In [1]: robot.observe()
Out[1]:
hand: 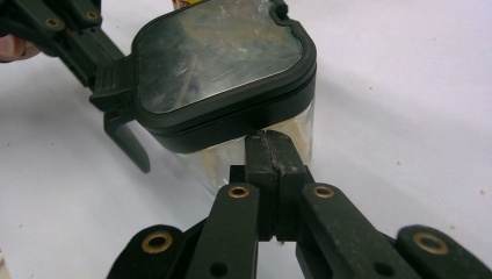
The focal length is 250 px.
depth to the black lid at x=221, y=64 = 3.5 in
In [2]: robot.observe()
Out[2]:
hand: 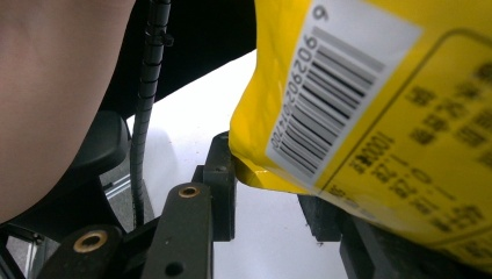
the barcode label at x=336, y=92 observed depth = 1.9 in
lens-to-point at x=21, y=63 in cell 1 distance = 11.9 in
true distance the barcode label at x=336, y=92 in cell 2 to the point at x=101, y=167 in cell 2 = 9.6 in
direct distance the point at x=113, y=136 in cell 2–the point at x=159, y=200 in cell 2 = 3.1 in
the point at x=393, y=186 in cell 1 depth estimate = 5.7 in
